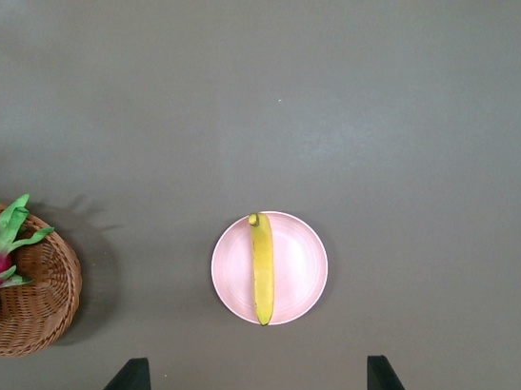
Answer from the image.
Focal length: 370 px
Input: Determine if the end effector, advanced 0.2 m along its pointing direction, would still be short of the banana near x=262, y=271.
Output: yes
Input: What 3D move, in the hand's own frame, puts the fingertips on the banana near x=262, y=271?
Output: left: 0.019 m, down: 0.060 m and forward: 0.438 m
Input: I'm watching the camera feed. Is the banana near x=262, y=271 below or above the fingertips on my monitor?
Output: above
